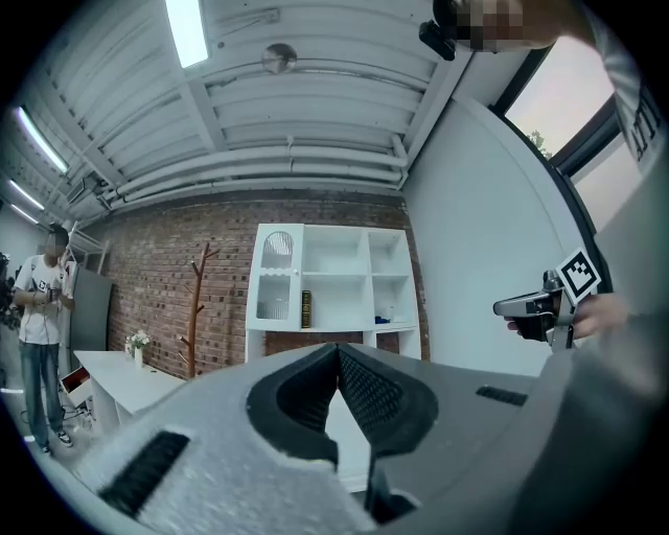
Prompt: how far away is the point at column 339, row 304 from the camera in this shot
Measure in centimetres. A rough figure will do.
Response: Looks like 109 cm.

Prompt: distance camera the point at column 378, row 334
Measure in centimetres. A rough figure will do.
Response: About 111 cm from the camera.

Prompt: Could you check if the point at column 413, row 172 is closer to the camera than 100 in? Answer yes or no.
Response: Yes

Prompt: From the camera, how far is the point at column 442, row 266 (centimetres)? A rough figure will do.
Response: Looks like 108 cm.

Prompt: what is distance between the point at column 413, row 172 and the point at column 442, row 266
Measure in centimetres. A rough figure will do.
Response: ~103 cm

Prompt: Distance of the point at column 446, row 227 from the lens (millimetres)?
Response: Maybe 1033 mm.

